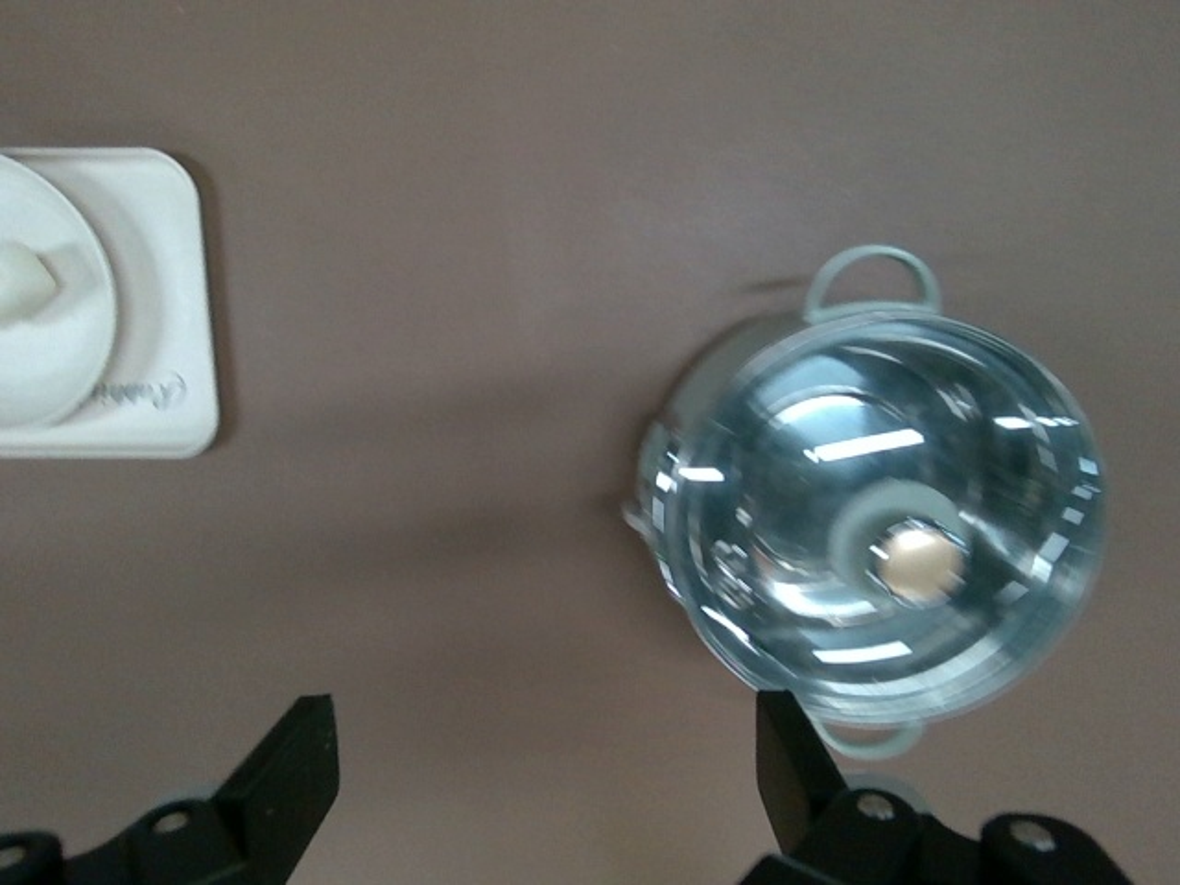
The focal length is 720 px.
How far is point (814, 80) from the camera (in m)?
0.471
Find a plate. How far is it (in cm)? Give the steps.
Position in the image: (56, 351)
Edges: (58, 419), (59, 192)
Apparent size = sqrt((59 - 58)^2 + (419 - 192)^2) = 227 px
Real size: about 16.2 cm
Distance = focal length * real size / apparent size = 720 * 16.2 / 227 = 51.4 cm
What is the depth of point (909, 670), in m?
0.442
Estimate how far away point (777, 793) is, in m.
0.131
